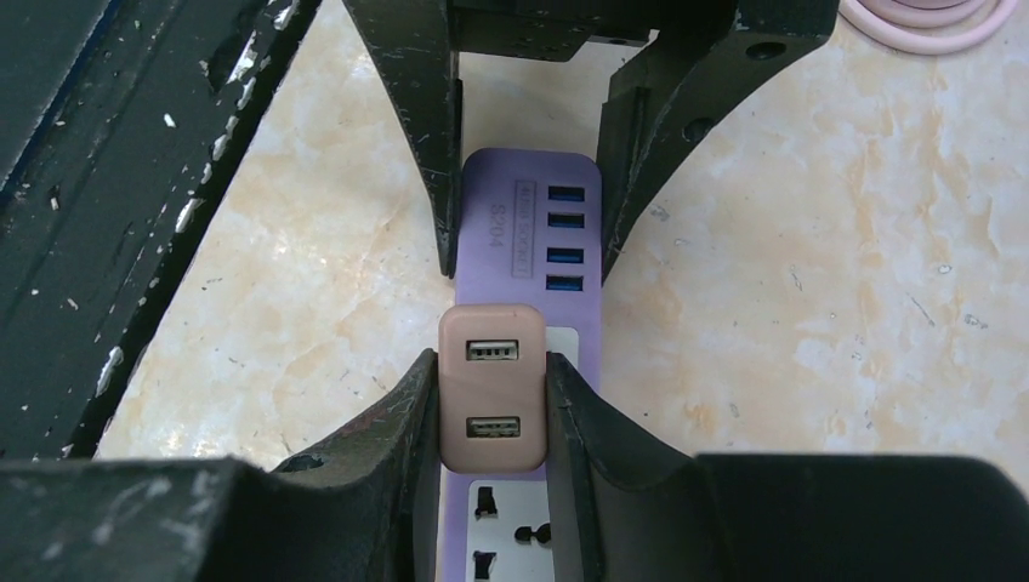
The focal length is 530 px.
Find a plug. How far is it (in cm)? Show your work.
Position in the image: (490, 334)
Opposite edges: (491, 304), (493, 473)
Size in the image = sqrt((493 - 491)**2 + (473 - 304)**2) = 169 px
True size ~ 3.9 cm
Distance from the camera = focal length * true size / size in the image = 530 * 3.9 / 169 = 12.2 cm
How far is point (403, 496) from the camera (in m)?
0.089
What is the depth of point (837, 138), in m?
0.231
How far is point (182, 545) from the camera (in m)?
0.034
